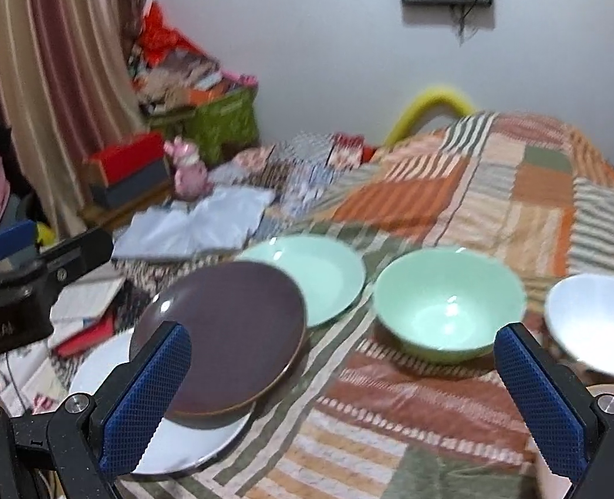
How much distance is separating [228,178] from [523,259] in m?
0.967

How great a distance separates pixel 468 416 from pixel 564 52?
5.241 feet

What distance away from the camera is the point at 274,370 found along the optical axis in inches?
11.70

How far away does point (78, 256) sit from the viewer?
0.136 m

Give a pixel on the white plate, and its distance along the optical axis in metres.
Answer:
(187, 448), 0.261 metres

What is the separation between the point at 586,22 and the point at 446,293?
5.004 feet

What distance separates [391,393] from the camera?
279 millimetres

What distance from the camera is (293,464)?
0.797 ft

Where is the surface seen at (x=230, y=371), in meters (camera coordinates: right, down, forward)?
(-0.071, 0.111, 0.313)

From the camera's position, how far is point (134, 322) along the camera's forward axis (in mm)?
726

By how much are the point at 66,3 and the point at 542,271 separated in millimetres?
2125

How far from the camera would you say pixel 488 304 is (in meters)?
0.330

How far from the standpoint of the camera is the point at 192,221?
0.941 metres

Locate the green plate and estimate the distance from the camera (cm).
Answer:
(310, 269), 46.7 cm

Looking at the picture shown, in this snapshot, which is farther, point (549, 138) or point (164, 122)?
point (164, 122)

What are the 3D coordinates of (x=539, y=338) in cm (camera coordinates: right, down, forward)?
(22.6, 9.2, 29.6)

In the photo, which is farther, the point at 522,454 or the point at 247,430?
the point at 247,430

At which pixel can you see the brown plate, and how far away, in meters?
(225, 343), 0.345 meters

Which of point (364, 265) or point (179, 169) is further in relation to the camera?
point (179, 169)

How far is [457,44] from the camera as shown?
129.8 cm
